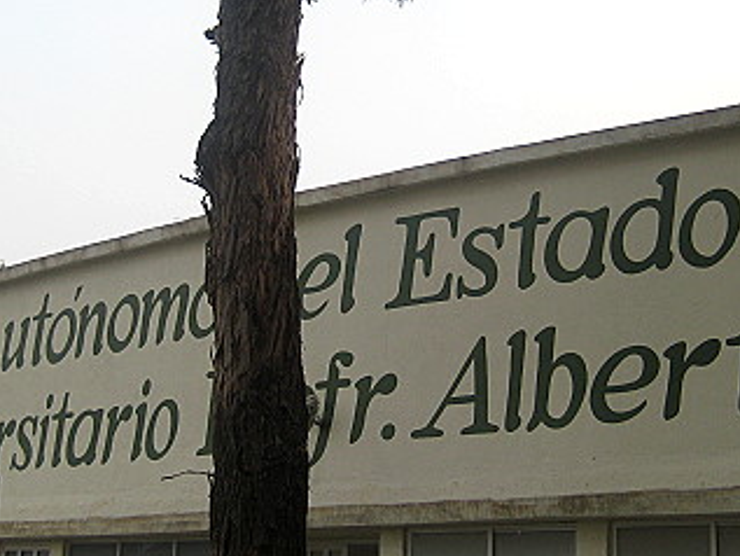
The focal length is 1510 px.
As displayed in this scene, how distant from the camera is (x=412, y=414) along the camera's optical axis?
1255cm

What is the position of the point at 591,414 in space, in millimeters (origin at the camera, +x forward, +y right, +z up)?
(11304, 1654, -1019)

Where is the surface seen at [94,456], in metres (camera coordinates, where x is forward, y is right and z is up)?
(15.78, -2.87, -1.86)

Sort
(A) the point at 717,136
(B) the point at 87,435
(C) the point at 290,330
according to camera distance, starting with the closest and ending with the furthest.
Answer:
(C) the point at 290,330, (A) the point at 717,136, (B) the point at 87,435

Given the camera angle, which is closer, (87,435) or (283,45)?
(283,45)

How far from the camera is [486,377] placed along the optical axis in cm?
1205

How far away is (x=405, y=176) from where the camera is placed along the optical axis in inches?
511

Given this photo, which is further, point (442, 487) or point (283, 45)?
point (442, 487)

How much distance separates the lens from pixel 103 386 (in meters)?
15.9

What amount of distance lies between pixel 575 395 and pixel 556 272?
100cm

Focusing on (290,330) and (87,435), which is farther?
(87,435)

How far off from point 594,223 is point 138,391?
578 centimetres

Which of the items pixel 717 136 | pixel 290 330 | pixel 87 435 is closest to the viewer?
pixel 290 330

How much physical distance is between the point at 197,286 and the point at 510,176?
161 inches

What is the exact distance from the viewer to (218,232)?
28.1ft

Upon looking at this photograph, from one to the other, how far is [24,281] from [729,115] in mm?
9355

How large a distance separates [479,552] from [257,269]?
14.6 ft

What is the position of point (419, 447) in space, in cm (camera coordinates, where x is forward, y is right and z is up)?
(1241, 40, -139)

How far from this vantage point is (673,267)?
11.0m

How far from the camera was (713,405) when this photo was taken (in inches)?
418

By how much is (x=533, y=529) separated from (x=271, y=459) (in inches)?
161

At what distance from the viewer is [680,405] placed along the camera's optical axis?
35.4 ft

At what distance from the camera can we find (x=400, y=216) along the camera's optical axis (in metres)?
13.1
